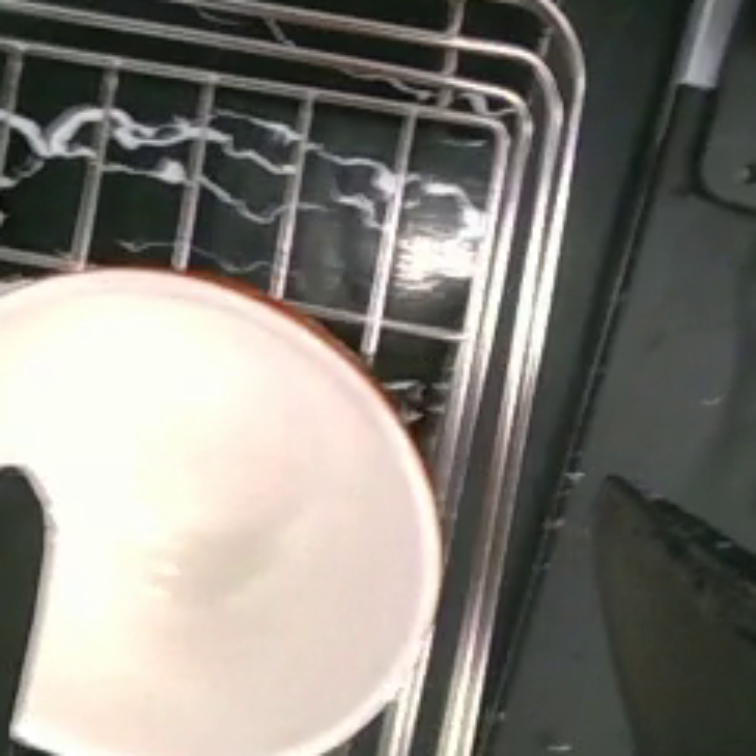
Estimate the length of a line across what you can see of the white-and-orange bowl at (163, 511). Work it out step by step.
Physical size ≈ 11.6 cm
Opposite edges: (9, 291), (328, 752)
Size in the image = sqrt((328 - 9)^2 + (752 - 291)^2) = 561 px
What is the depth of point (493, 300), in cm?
37.5
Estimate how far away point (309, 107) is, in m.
0.379
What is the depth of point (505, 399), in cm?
34.8
